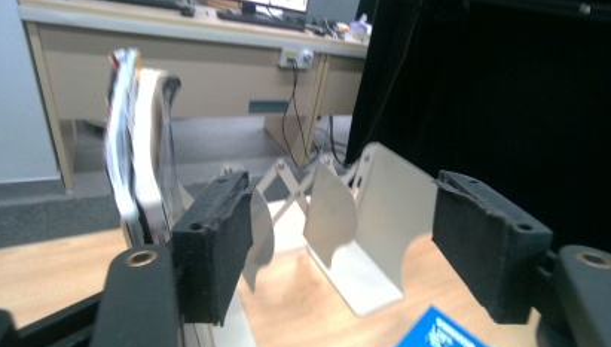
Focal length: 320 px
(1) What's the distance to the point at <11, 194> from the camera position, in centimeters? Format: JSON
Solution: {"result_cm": 131.9}
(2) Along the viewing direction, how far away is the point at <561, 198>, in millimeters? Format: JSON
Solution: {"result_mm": 1090}
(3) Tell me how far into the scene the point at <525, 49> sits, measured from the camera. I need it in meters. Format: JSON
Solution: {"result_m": 1.161}
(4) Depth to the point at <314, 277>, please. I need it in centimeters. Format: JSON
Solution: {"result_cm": 44.6}
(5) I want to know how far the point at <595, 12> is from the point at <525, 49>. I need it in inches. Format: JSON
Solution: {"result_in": 8.8}
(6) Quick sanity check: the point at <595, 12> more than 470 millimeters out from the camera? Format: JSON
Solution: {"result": true}
